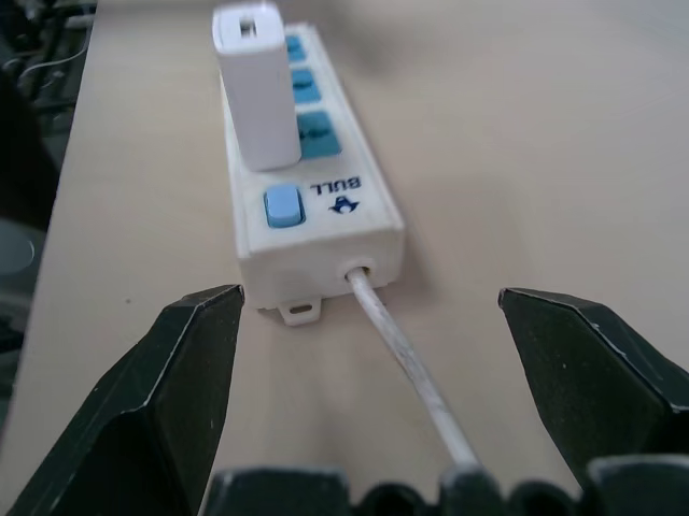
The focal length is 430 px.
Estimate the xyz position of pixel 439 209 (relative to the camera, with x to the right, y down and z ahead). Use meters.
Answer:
(0.045, -0.022, 0.190)

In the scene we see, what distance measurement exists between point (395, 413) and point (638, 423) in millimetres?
79

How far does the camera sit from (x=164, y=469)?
6.2 cm

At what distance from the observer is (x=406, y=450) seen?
0.123 metres

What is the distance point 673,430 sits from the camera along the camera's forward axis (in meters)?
0.058

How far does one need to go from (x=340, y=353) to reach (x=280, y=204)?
0.056m

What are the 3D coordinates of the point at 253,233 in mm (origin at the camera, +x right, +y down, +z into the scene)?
(-27, -8, 135)

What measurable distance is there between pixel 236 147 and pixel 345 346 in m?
0.088

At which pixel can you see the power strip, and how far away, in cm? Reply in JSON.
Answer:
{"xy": [313, 204], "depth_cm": 14.2}

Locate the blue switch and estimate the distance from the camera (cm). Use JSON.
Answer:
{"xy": [281, 204], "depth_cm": 13.8}

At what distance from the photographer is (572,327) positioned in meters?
0.074

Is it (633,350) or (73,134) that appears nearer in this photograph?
(633,350)

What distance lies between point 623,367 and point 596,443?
0.64 inches

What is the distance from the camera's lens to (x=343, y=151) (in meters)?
0.160

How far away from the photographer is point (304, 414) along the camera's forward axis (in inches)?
5.25

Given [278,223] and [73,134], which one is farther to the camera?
[73,134]

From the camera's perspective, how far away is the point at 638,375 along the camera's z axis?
0.201ft

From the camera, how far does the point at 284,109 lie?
141 millimetres

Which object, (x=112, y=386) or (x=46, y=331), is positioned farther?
(x=46, y=331)
